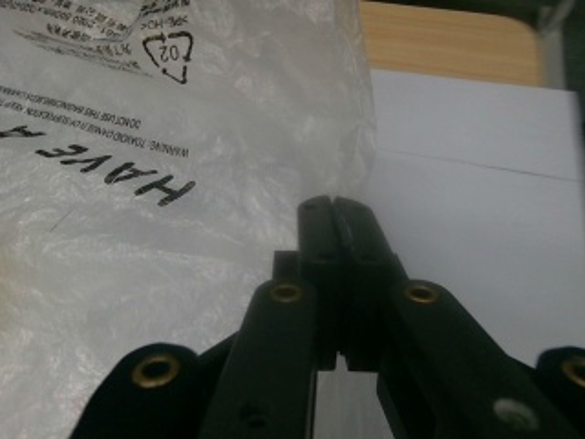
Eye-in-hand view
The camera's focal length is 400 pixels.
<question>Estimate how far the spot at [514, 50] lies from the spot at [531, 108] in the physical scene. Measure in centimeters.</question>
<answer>It comes to 7.8 centimeters.</answer>
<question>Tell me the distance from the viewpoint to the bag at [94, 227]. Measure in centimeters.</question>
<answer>Looks like 13.7 centimeters.</answer>
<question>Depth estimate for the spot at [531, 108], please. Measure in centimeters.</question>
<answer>Estimated at 17.1 centimeters.</answer>
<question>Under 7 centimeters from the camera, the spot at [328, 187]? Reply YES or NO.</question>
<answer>NO.</answer>
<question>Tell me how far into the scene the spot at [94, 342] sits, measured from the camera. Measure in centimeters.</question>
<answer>I'd say 10.7 centimeters.</answer>
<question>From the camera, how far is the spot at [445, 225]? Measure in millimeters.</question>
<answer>Around 145 millimeters.</answer>
